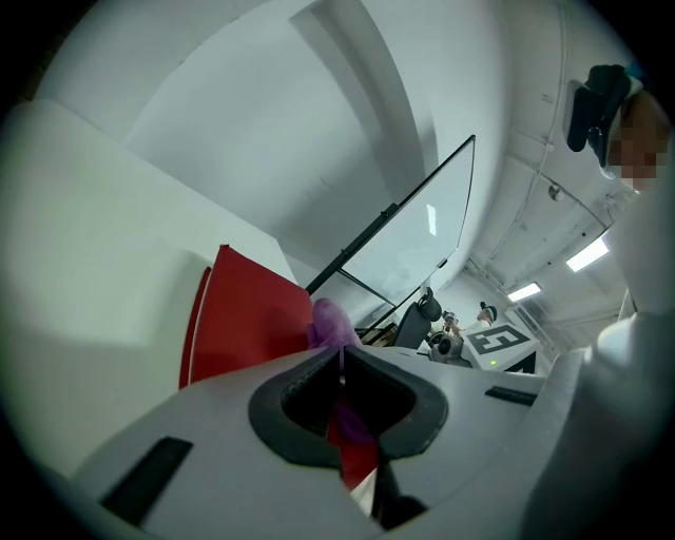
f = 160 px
Compared to pixel <377, 232>, how much farther from the lens is pixel <427, 295>?
Answer: About 404 millimetres
From the camera, how far is pixel <389, 180>?
Answer: About 808 millimetres
Is pixel <251, 189> nearer to the point the photo was taken from than pixel <232, 154>?
Answer: Nope
For this image, determine the depth of pixel <249, 236>.
Answer: About 375 millimetres
Estimate the camera's range to pixel <363, 261>.
Answer: About 645 millimetres
